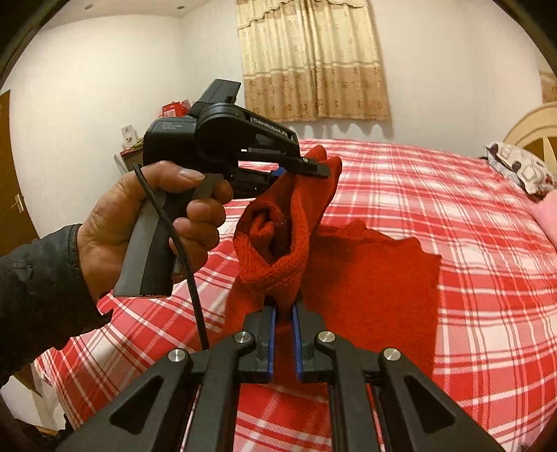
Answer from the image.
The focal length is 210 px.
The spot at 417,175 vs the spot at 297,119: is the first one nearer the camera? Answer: yes
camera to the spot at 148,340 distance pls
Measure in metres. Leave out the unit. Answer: 0.214
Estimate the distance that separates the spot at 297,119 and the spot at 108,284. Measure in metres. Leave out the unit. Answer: 2.208
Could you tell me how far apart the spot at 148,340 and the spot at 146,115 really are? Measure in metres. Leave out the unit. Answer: 2.500
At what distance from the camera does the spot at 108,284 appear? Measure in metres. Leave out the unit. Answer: 0.115
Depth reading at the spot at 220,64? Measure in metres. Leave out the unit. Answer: 1.830
